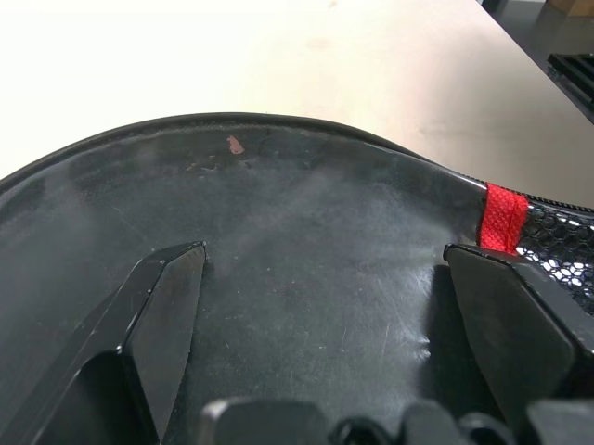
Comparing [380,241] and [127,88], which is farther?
[127,88]

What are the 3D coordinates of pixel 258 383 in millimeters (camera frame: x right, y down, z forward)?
(-9, 38, 87)

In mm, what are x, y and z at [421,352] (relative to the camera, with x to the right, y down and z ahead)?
(31, 32, 91)

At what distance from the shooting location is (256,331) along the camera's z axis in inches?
3.71

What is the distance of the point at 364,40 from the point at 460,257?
0.623 feet

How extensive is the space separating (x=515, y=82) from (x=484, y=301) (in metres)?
0.18

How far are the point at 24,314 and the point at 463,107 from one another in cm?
20.2

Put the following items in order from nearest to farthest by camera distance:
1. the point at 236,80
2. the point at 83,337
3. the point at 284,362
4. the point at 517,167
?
1. the point at 83,337
2. the point at 284,362
3. the point at 517,167
4. the point at 236,80

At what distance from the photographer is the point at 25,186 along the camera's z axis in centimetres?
12.0

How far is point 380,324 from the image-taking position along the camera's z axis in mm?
95

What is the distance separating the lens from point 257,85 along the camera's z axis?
191 mm

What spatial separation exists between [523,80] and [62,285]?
252mm

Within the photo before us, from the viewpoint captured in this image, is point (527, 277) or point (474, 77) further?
point (474, 77)

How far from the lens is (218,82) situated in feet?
0.63

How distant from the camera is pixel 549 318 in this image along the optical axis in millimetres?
62

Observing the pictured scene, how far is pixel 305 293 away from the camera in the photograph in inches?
3.96

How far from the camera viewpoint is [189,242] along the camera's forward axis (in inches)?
4.38

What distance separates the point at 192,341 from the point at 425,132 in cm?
13.7

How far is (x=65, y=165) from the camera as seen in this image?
4.99 inches

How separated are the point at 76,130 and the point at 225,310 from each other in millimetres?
118

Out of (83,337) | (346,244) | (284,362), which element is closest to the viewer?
(83,337)

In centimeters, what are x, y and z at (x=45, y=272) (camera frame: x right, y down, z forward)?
(-7.2, 1.4, 10.4)

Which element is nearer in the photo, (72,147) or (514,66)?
(72,147)
